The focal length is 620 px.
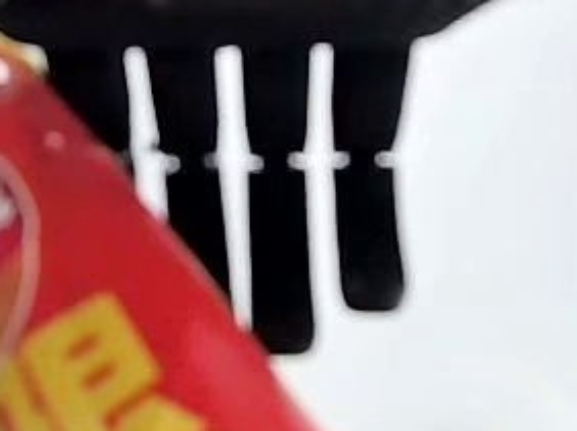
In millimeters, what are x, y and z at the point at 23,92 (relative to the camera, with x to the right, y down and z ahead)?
(-42, -20, 95)

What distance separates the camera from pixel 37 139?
0.306 ft

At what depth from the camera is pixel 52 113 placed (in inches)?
3.78

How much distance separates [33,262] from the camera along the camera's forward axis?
86 mm

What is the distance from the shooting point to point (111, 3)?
6.4cm

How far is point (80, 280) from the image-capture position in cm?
8.7

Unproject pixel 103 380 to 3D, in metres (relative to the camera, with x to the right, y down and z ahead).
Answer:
(-0.024, 0.022, 0.082)

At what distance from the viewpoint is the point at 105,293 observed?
8.7 centimetres

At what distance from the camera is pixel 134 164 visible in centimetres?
10.7

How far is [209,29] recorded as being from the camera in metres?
0.071

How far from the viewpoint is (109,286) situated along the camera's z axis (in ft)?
0.286
